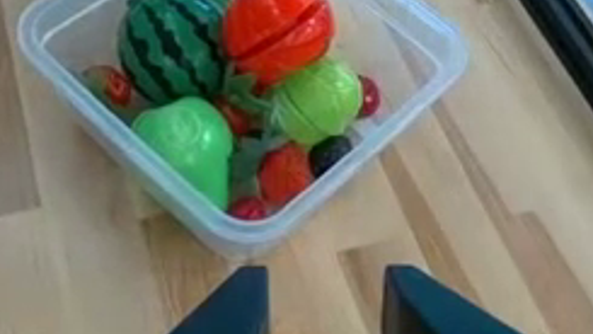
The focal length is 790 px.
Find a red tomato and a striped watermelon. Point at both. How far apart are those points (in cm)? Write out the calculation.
Red tomato: at (277, 32), depth ≈ 37.5 cm
Striped watermelon: at (168, 37), depth ≈ 39.3 cm
Difference across the image ≈ 5.4 cm
Depth difference = 39.3 − 37.5 = 1.8 cm
Straight-line distance = √(difference across the image² + depth difference²) = √(5.4² + 1.8²) = 5.7 cm
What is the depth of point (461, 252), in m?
0.41
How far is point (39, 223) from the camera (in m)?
0.39
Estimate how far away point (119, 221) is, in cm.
39.8
